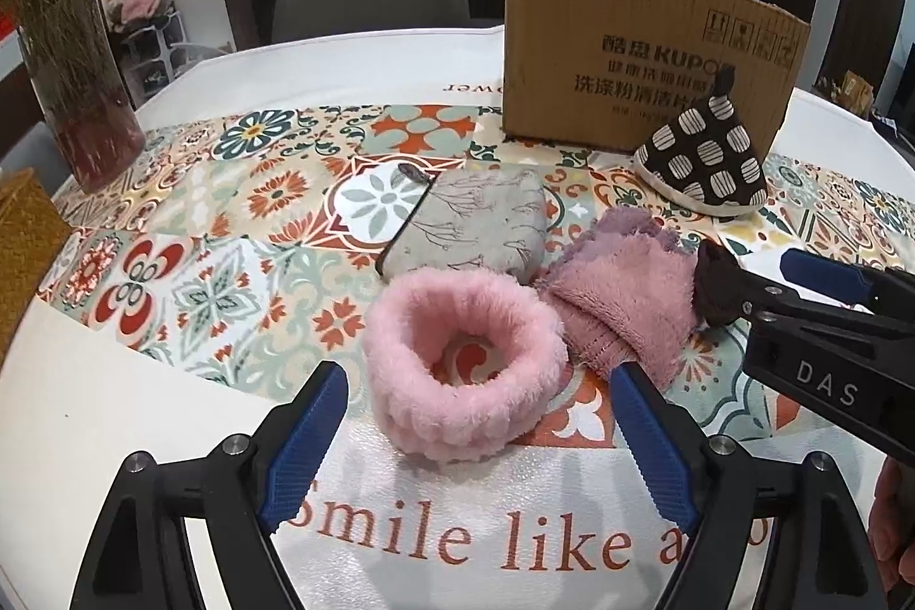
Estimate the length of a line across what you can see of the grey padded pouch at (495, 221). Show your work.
Real span ~ 8.3 cm
Endpoints: (404, 221), (549, 222)
Span in pixels = sqrt((549 - 404)**2 + (222 - 221)**2) = 145 px
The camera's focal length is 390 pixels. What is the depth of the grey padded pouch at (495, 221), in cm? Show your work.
Depth = focal length * real span / span in pixels = 390 * 8.3 / 145 = 22.3 cm
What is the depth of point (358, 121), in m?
0.329
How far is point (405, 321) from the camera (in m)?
0.138
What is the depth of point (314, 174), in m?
0.276
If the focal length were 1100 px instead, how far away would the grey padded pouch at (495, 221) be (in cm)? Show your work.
Depth = focal length * real span / span in pixels = 1100 * 8.3 / 145 = 63.0 cm
